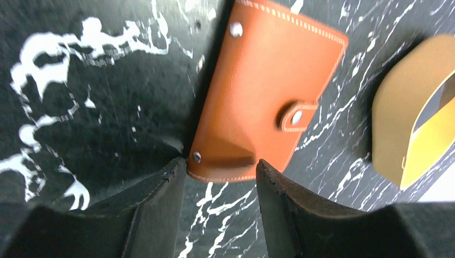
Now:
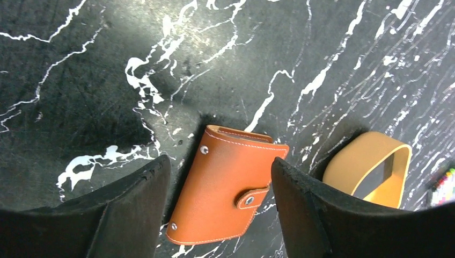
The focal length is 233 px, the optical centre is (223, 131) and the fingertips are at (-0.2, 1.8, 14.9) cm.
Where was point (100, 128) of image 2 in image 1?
out of view
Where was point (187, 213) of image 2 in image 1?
[213, 134]
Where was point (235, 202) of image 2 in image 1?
[279, 119]
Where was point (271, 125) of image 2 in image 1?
[320, 12]
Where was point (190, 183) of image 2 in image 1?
[216, 88]
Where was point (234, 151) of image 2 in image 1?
[280, 33]
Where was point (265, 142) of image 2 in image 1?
[321, 23]
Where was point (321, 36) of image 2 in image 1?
out of view
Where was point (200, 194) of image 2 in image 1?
[231, 105]
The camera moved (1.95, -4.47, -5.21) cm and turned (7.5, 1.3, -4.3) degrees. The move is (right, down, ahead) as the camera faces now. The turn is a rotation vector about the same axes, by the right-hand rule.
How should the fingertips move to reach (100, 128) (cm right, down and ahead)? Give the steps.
In image 1: out of view, so can't triangulate
Depth by eye ≈ 13.8 cm
Right of the camera = (x - centre x) · depth / focal length = (100 - 223) · 13.8 / 233 = -7.3 cm
Down from the camera = (y - centre y) · depth / focal length = (128 - 131) · 13.8 / 233 = -0.2 cm
From the fingertips = (right, down, depth) - fingertips = (-7.3, -0.2, 13.8) - (-0.2, 1.8, 14.9) = (-7.1, -2.0, -1.1) cm
Between the fingers? no
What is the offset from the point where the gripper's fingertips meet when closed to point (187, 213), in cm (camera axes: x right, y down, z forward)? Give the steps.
In image 1: (213, 134)
Lens distortion: small
Corrected for the turn = (213, 134) rotated by (-7.5, -1.3, 4.3) degrees = (206, 164)
Shift in y = 164 - 213 = -49 px
Pixels from centre = 164 - 131 = 33 px
Depth = (focal length · move down - pixels from centre · move ahead) / shift = (233 · (-4.47) - 33 · (-5.21)) / (-49) = (-1041.51 - (-171.93)) / (-49) = -869.58 / (-49) = 17.7 cm
Right of the camera = (x - centre x) · depth / focal length = (187 - 223) · 17.7 / 233 = -2.7 cm
Down from the camera = (y - centre y) · depth / focal length = (213 - 131) · 17.7 / 233 = 6.2 cm
From the fingertips = (right, down, depth) - fingertips = (-2.7, 6.2, 17.7) - (-0.2, 1.8, 14.9) = (-2.5, 4.4, 2.8) cm
Between the fingers? no
